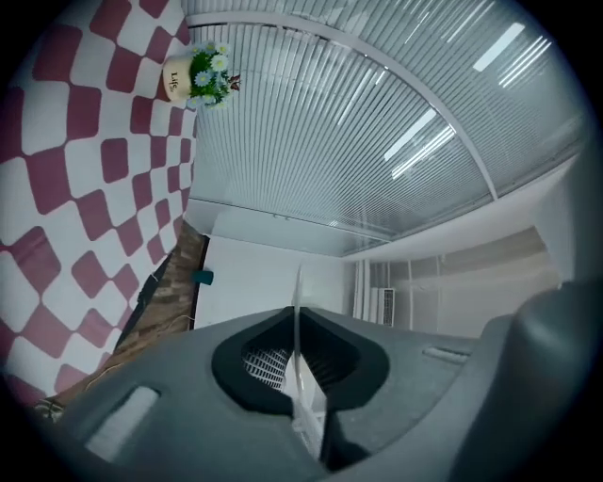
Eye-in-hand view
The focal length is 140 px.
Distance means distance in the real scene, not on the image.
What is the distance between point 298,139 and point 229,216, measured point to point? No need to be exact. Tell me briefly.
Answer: Somewhere around 1.0m.
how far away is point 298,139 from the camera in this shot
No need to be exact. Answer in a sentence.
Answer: I'd say 0.5m.
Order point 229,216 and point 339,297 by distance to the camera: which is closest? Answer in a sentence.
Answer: It looks like point 229,216 is nearer.
